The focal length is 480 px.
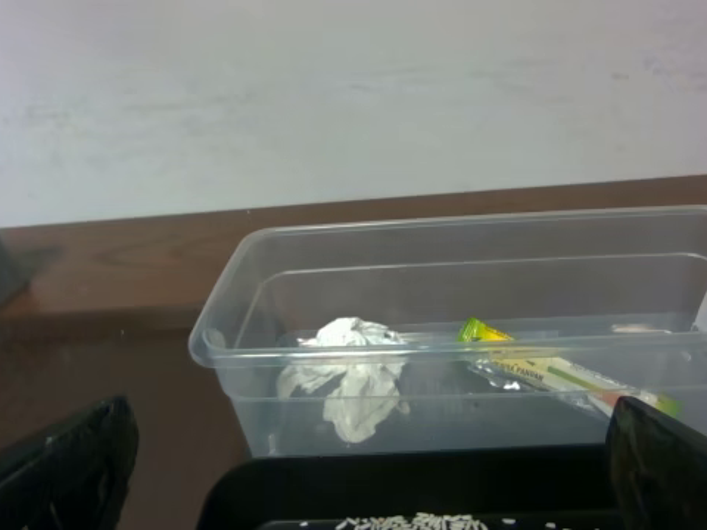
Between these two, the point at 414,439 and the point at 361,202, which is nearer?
the point at 414,439

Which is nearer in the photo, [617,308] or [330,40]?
[617,308]

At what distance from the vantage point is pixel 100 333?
417mm

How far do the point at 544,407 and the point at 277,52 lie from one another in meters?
0.471

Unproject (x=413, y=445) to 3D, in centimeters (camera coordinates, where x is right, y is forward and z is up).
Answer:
(3.1, 24.7, -9.3)

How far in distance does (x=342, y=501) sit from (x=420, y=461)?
49 mm

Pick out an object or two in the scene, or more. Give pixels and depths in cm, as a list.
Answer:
- white wall (370, 89): 55.2 cm

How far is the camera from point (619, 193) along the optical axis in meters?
0.561

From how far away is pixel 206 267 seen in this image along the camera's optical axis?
19.94 inches

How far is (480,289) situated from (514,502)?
0.143 metres

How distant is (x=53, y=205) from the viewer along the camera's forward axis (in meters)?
0.637

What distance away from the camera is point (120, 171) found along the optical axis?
612 mm

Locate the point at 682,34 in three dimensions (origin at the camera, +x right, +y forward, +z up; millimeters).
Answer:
(361, 508, 253)

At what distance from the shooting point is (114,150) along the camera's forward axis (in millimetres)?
598

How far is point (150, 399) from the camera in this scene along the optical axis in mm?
341

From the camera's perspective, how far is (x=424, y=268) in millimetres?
332

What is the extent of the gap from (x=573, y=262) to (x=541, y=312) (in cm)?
4.5

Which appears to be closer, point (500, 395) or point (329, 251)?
point (500, 395)
